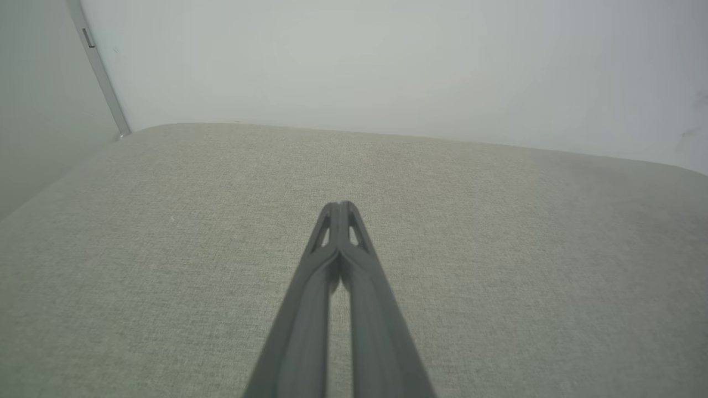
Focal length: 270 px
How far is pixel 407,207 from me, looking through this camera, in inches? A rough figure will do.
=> Pixel 407,207 sits about 12 in away.
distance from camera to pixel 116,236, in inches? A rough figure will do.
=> Looks like 9 in.
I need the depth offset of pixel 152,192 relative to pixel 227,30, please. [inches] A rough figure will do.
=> -10 in.
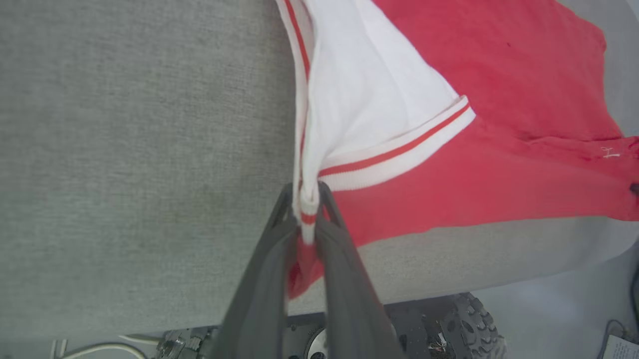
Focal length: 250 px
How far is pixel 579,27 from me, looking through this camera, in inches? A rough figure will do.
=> Pixel 579,27 sits about 10 in away.
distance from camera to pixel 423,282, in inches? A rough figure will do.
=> Looks like 9 in.
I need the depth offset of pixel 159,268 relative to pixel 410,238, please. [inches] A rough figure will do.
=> -3 in.
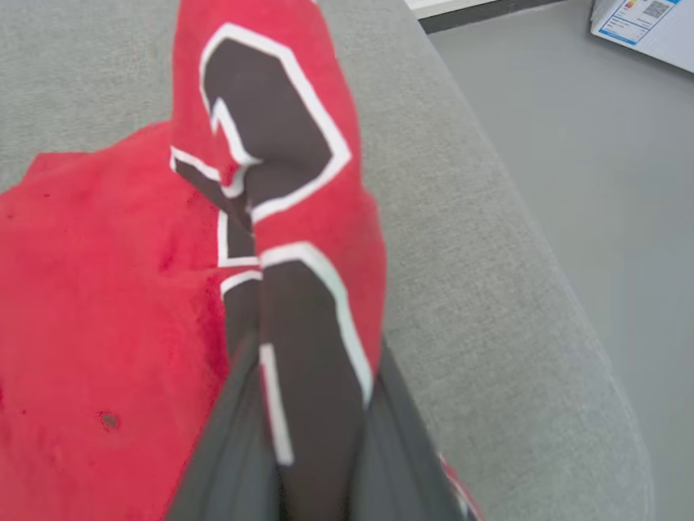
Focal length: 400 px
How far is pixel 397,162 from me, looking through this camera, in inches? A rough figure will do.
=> Pixel 397,162 sits about 9 in away.
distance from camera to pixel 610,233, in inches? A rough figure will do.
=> Looks like 26 in.
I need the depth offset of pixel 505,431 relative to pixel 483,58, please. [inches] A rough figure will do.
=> -23 in.
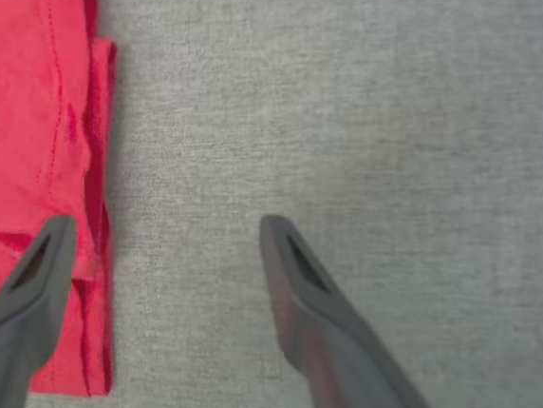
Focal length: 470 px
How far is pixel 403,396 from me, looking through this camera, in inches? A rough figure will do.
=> Pixel 403,396 sits about 3 in away.
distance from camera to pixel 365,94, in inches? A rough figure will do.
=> Looks like 7 in.
